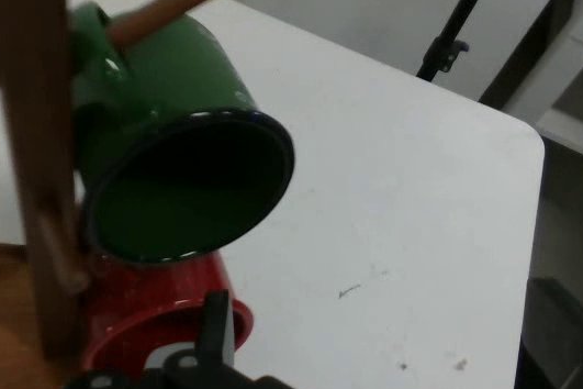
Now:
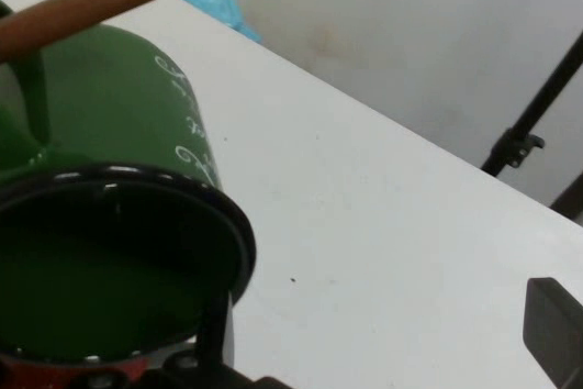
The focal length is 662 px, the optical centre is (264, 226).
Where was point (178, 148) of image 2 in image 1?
[237, 93]
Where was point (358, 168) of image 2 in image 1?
[316, 92]
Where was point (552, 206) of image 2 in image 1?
[481, 99]
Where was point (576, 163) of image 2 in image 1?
[496, 60]
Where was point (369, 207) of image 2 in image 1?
[331, 124]
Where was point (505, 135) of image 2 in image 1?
[434, 44]
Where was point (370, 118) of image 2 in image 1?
[319, 45]
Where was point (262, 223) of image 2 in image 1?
hidden
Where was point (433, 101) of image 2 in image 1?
[362, 19]
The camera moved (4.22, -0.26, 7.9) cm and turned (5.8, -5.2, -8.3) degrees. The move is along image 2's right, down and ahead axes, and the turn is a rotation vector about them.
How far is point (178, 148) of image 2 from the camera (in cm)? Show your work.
Same point in image 1: (237, 93)
Lens distortion: small
Corrected for the turn = (237, 93) rotated by (-5.8, 5.2, 8.3) degrees = (311, 163)
Shift in x = 311 − 178 = 133 px
Pixels from centre = 311 − 264 = 47 px
Depth = (focal length × move right − pixels from centre × move ahead) ÷ shift = (662 × 4.22 − 47 × 7.9) ÷ 133 = (2793.64 − 371.3) ÷ 133 = 2422.34 ÷ 133 = 18.2 cm
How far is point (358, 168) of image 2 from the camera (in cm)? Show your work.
Same point in image 1: (316, 92)
Lens distortion: small
Corrected for the turn = (316, 92) rotated by (-5.8, 5.2, 8.3) degrees = (390, 172)
Shift in x = 390 − 358 = 32 px
Pixels from centre = 390 − 264 = 126 px
Depth = (focal length × move right − pixels from centre × move ahead) ÷ shift = (662 × 4.22 − 126 × 7.9) ÷ 32 = (2793.64 − 995.4) ÷ 32 = 1798.24 ÷ 32 = 56.2 cm
